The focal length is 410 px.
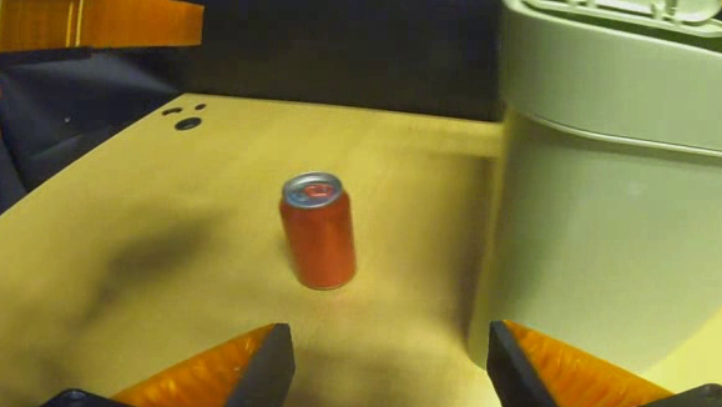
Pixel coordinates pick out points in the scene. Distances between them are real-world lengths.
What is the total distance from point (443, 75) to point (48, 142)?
96.7 cm

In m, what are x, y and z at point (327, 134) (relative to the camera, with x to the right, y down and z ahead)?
(-0.056, -0.128, 0.647)

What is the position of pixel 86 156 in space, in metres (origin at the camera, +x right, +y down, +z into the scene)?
(-0.533, -0.085, 0.635)

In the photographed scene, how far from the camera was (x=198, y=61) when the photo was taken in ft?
2.322

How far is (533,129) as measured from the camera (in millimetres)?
149

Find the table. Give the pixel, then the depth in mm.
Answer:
[114,251], 433 mm

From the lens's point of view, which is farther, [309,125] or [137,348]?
[309,125]

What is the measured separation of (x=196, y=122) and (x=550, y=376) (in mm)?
761

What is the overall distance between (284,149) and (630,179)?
0.538 meters

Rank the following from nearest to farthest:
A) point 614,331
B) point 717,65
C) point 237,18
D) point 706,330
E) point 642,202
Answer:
point 717,65, point 642,202, point 614,331, point 706,330, point 237,18

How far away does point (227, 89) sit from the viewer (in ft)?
2.495

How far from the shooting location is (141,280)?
0.398m

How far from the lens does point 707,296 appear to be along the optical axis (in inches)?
6.57

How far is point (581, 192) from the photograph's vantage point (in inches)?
5.90

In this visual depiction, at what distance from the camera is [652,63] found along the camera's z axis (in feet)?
0.337

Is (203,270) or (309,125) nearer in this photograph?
(203,270)

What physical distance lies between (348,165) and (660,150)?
1.530 feet

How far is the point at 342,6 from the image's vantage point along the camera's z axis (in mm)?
520
